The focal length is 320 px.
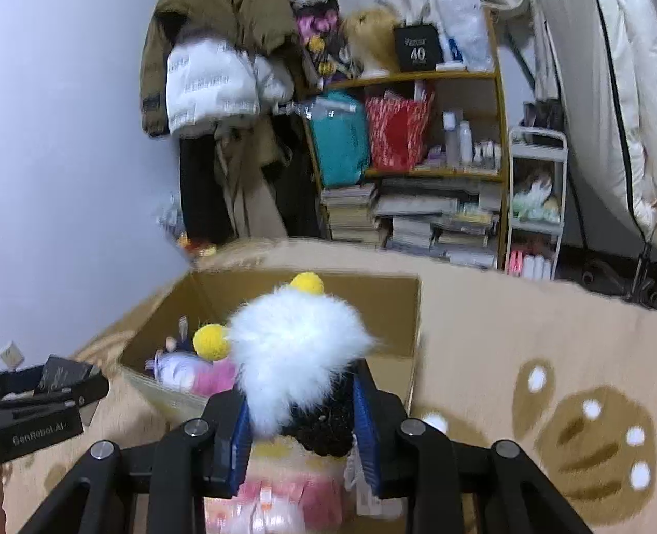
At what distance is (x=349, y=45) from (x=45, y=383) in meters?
1.180

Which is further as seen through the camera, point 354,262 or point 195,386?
point 354,262

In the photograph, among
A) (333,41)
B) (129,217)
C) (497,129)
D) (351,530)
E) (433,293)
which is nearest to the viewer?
(351,530)

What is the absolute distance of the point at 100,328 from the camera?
1.043m

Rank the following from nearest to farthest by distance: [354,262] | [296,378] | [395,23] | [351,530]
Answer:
[296,378] < [351,530] < [354,262] < [395,23]

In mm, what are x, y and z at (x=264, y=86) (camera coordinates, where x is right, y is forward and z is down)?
(-194, 894, -578)

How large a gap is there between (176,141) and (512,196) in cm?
129.9

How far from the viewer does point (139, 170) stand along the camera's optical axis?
108.7cm

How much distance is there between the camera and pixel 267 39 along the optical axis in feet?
2.414

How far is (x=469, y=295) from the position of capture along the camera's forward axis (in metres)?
0.408

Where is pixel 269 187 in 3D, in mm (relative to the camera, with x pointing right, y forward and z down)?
(-221, 1179, -305)

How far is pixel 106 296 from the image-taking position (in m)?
1.054

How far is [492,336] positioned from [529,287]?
130 millimetres

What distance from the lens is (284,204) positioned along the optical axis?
125.0 centimetres

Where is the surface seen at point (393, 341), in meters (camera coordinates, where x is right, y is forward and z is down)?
(0.065, 0.307, 0.073)

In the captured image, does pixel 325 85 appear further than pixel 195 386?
Yes

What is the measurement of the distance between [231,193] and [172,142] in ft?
1.266

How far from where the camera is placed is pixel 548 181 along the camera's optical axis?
2.697ft

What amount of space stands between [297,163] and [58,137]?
3.155ft

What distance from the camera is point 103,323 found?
1057 mm

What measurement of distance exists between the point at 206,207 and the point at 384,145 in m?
0.673

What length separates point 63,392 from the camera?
136 mm

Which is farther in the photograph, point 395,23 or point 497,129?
point 497,129
